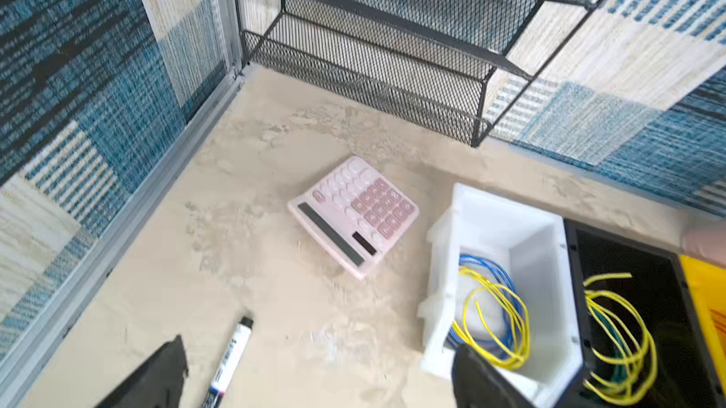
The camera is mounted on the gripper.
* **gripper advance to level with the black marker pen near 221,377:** 12 centimeters.
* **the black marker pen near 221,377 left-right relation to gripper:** Left.
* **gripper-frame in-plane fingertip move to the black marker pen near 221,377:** Left by 9 centimeters, down by 19 centimeters.
